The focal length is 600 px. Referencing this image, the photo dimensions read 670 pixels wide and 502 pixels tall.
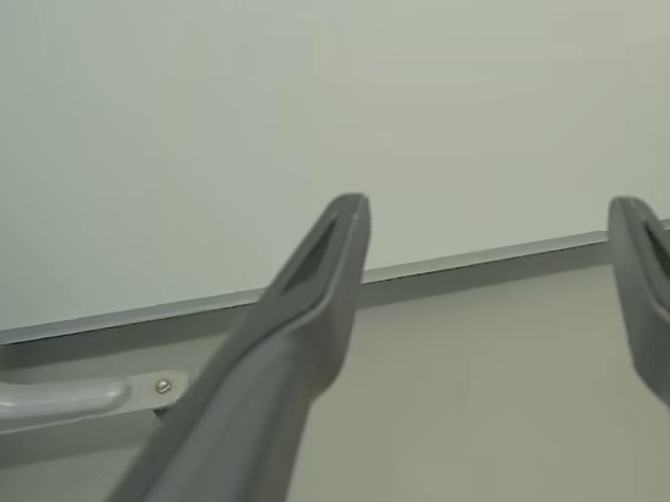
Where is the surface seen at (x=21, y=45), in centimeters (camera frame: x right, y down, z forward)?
(-27.1, -18.2, 57.2)

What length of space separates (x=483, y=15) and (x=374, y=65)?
0.402 ft

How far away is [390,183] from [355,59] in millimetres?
153

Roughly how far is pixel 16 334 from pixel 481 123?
57.3 centimetres

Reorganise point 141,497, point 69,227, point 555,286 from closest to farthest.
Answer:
point 141,497
point 69,227
point 555,286

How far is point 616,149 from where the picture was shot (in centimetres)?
67.8

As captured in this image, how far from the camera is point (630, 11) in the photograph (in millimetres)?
575

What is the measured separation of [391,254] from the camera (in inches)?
29.26

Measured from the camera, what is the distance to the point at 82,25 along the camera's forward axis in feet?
1.852

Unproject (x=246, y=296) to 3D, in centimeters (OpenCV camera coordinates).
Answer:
(-9.9, 5.2, 76.0)

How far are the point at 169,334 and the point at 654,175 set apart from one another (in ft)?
2.136

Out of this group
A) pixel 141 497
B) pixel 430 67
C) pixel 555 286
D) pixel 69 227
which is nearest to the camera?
pixel 141 497

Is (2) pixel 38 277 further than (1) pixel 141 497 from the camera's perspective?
Yes

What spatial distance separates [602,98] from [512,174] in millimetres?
137

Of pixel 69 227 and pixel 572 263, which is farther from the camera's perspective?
pixel 572 263

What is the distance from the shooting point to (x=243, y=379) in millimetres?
76

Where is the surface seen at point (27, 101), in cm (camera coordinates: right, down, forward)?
(-27.7, -13.9, 60.4)

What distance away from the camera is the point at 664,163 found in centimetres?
69.5

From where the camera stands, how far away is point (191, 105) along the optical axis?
615mm

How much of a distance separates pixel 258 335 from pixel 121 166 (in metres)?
0.609

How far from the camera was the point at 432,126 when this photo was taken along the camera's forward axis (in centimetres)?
64.5

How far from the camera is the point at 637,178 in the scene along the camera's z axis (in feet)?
2.314

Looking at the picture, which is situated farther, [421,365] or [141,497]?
[421,365]
